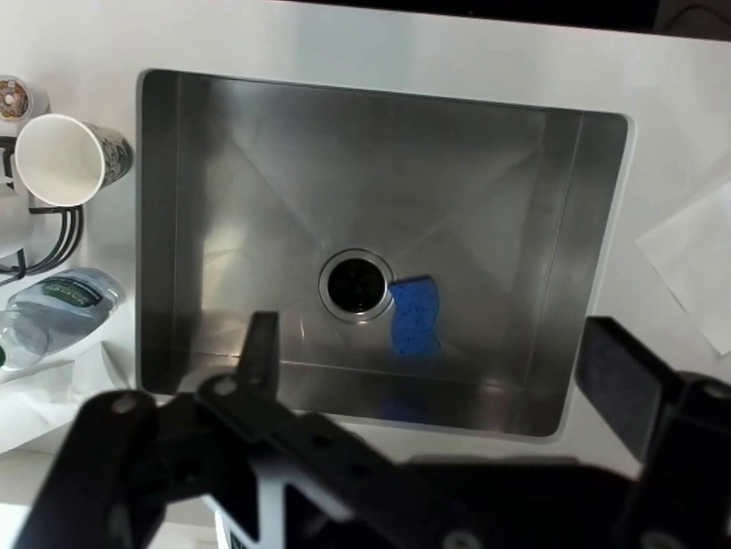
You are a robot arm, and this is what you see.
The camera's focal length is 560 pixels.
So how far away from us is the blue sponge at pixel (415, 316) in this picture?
85.5 cm.
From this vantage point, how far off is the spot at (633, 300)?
68.6 cm.
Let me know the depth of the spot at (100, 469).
8.6 cm.
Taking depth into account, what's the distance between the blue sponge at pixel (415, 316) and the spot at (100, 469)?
77.8 cm.
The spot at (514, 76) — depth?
61.5 cm.
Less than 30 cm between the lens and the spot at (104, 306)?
No.
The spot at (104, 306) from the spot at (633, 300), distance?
61.5 cm.
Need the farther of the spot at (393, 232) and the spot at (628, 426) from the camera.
The spot at (393, 232).
